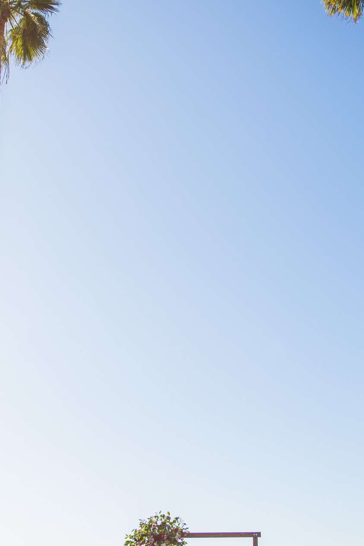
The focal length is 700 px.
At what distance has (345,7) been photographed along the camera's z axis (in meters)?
16.1

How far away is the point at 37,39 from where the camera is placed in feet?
57.1

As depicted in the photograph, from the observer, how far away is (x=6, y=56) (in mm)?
17496

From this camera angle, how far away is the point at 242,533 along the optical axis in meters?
15.6

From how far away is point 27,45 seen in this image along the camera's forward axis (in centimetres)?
1741

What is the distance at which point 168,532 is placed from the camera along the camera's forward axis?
15.7 m
